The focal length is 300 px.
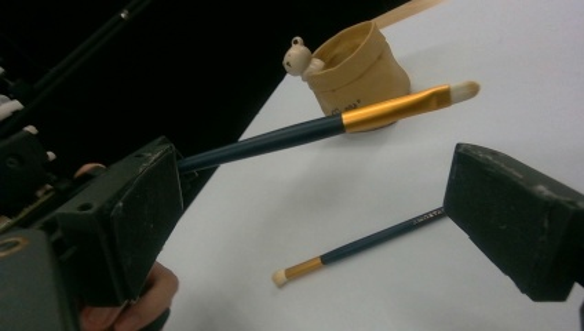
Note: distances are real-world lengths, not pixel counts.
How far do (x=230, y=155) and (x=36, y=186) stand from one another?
0.140m

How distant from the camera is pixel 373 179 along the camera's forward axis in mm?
243

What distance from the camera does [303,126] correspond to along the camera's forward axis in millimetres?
118

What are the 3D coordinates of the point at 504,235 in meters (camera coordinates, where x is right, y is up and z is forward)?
(0.054, -0.018, 0.075)

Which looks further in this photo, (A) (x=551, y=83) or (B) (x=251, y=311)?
(B) (x=251, y=311)

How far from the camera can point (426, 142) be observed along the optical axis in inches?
9.13

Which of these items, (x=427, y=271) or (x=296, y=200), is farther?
(x=296, y=200)

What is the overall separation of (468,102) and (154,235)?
0.237 m

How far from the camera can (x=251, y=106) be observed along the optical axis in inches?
45.91

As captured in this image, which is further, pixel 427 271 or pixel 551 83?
pixel 551 83

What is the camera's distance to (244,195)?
38.0 cm

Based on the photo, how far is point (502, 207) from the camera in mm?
75

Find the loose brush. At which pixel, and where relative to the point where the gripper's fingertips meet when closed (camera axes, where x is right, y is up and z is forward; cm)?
(372,242), offset (4.5, -4.5, 8.8)

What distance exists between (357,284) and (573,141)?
14.6cm

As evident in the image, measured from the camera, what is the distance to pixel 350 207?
241 mm

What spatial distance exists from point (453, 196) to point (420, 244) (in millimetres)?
99

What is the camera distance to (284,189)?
32.5 centimetres

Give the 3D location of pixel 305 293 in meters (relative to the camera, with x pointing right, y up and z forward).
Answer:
(0.010, -0.092, 0.216)

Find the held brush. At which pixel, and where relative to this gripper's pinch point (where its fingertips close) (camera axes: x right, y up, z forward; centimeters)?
[276,138], offset (-1.5, 1.7, 0.9)
